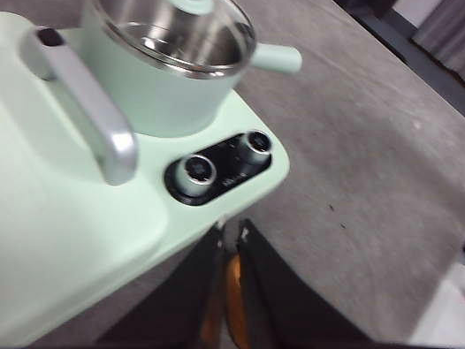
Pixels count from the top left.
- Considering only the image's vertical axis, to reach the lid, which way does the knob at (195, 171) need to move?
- Up
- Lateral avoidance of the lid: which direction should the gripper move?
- Right
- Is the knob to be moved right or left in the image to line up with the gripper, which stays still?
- Right
